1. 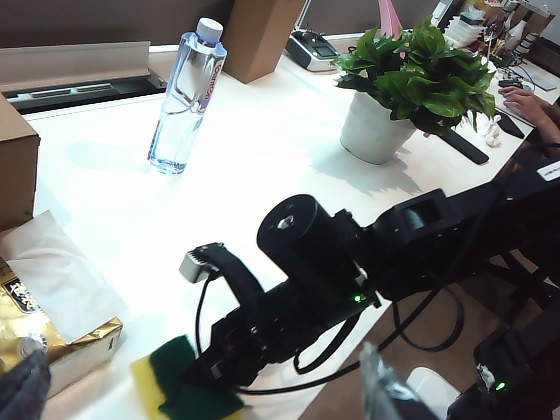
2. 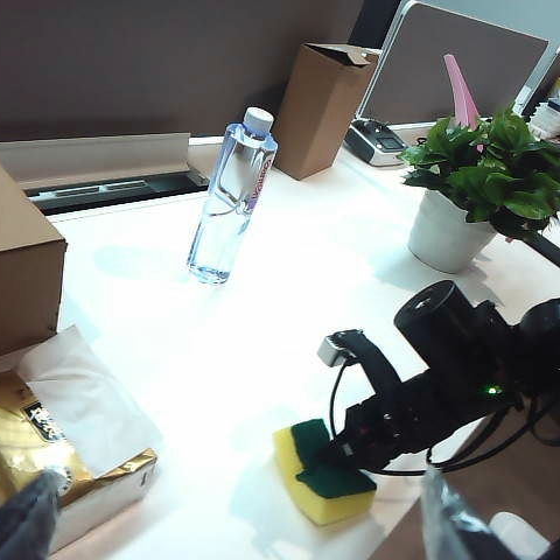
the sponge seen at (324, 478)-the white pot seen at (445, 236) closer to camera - the sponge
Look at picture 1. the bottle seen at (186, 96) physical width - 6.0 cm
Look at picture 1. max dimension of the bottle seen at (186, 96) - 23.4 cm
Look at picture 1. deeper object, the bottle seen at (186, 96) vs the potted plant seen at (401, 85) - the potted plant
